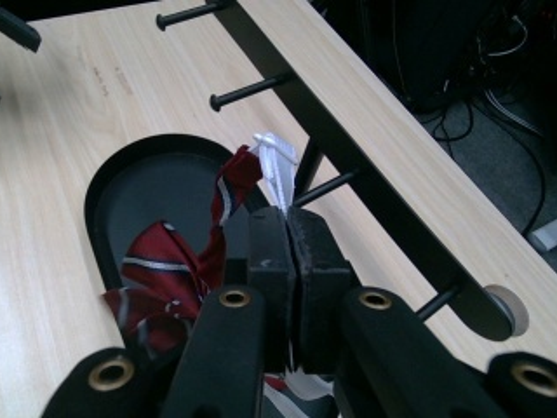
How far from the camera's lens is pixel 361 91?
1.641 feet

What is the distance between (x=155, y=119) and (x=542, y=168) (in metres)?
1.553

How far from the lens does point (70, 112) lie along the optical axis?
0.396 m

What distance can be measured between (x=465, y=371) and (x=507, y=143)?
67.97 inches

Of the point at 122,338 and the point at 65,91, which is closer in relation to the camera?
the point at 122,338

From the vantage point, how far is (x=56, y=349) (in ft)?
0.911

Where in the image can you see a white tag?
(272, 157)

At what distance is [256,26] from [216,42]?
327 mm

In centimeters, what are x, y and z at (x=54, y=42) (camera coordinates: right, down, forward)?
(-27.9, -20.8, 44.6)

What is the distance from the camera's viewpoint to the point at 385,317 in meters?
0.066

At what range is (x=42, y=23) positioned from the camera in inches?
18.14

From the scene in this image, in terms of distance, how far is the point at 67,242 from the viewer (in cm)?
32.2

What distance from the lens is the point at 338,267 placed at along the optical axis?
2.98 inches

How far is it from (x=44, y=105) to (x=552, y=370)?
1.541 ft

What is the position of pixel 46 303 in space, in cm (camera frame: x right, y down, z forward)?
(-19.0, 7.8, 29.2)

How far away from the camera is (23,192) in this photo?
1.108ft

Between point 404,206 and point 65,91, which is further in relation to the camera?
point 65,91

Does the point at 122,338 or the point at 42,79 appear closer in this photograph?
the point at 122,338

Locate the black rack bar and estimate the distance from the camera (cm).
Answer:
(364, 169), 17.9 cm
